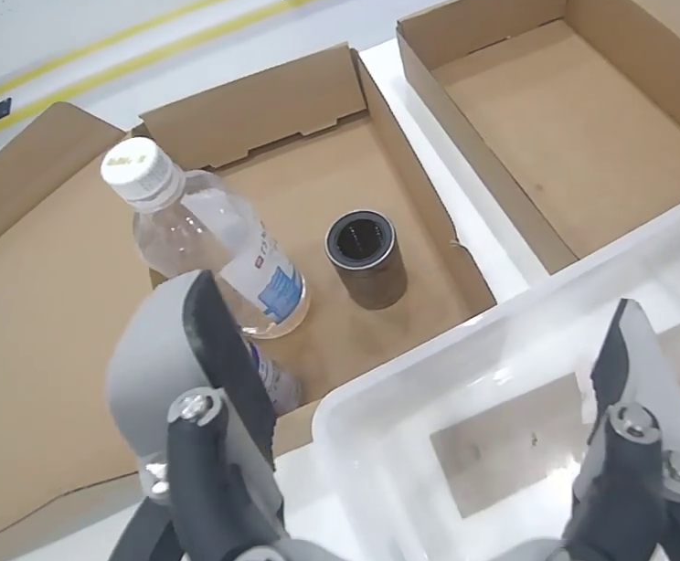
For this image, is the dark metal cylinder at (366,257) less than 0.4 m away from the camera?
Yep
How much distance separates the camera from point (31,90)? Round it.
2.19 m
